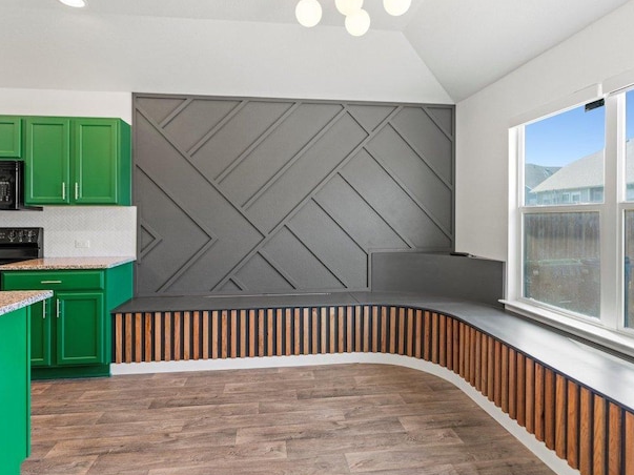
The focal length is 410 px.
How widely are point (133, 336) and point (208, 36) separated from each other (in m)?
2.55

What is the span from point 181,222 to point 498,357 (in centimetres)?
298

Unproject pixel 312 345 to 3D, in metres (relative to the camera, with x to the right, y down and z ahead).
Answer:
(-0.04, 0.95, 3.58)

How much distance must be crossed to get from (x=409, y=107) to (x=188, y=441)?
11.7 feet

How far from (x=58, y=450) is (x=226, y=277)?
1.98 meters

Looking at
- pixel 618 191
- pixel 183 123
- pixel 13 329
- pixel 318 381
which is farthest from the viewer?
pixel 183 123

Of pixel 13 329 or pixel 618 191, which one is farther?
pixel 618 191

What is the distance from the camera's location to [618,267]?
7.54 ft

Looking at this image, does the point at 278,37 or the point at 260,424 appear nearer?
the point at 260,424

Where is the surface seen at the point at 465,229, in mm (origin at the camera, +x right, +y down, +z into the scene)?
(1504, -80, 4084)

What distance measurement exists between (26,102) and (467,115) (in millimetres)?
4168

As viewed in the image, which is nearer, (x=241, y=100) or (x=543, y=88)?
(x=543, y=88)

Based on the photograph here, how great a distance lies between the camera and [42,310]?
10.6 ft

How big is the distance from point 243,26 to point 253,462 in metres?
3.10

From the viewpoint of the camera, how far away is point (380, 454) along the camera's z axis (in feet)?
7.28

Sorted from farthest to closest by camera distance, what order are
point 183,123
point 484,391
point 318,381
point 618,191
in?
point 183,123, point 318,381, point 484,391, point 618,191

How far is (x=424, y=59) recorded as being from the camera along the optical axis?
3643mm

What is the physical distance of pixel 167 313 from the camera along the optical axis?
11.2 ft

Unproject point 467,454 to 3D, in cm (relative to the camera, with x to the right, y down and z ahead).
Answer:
(82, 119, 221)

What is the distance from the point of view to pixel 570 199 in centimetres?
273

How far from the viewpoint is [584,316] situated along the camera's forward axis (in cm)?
259

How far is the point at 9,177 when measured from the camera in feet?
11.4

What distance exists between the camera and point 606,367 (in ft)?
6.57
